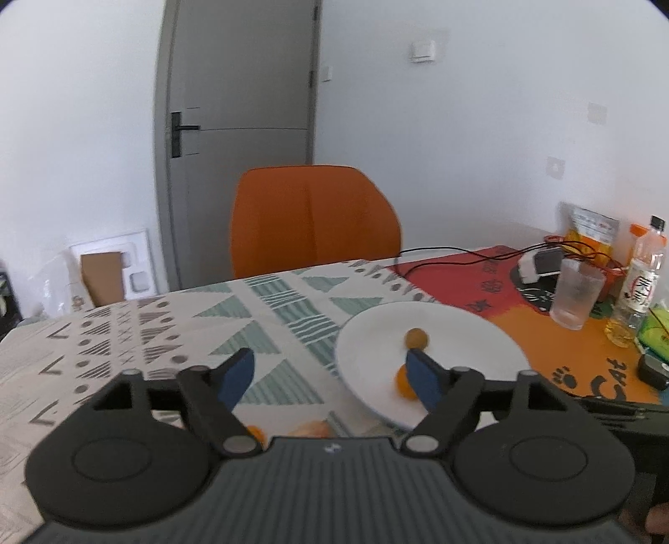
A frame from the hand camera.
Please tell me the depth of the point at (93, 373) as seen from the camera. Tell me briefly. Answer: Roughly 26.1cm.
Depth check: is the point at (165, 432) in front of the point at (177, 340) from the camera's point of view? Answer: yes
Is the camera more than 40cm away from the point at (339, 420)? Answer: no
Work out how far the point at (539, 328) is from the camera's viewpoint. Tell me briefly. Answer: Around 40.9cm.
